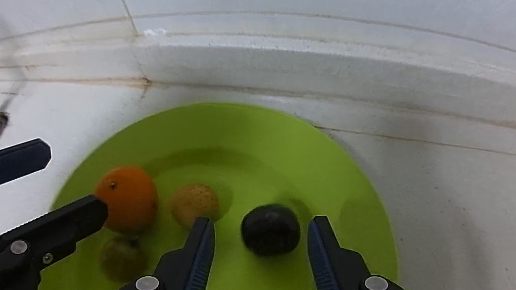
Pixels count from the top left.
Operator: In the picture, would the dark fruit at column 271, row 230 be moved right or left to get to the brownish fruit at column 193, row 200?
Robot: left
Operator: Going from the brownish fruit at column 193, row 200 to the green plate at column 257, row 155, what are the camera-frame left/right, up/down and forward/back distances? Report lengths in millimetres. Use signs: + is right and up and forward.
Robot: (+35, +24, +28)
Operator: Is the dark fruit at column 271, row 230 narrow enough to fit between fingers that open to 40 millimeters? Reply YES or NO.
Robot: YES.
Operator: Should the green plate at column 257, row 155 go down or up in the frame in order to reach the dark fruit at column 271, row 230?
Robot: down
